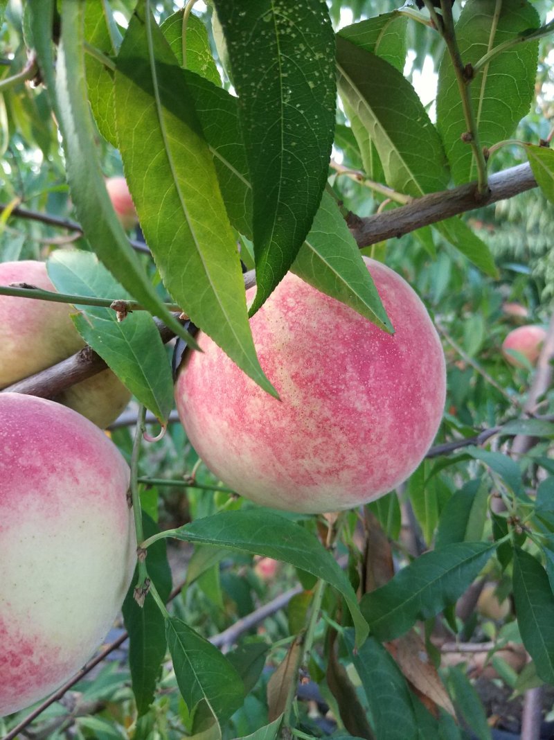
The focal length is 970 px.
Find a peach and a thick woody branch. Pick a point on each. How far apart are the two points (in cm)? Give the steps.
Peach: at (323, 399), depth: about 29.4 cm
Thick woody branch: at (440, 206), depth: about 31.6 cm
Offset across the image: about 7.4 cm
Depth offset = 31.6 - 29.4 = 2.2 cm
Total distance = sqrt(offset across the image^2 + depth offset^2) = sqrt(7.4^2 + 2.2^2) = 7.7 cm
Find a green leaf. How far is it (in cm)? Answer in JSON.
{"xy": [181, 192], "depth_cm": 25.0}
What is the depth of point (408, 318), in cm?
31.3
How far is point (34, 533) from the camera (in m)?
0.268
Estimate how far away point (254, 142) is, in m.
0.234
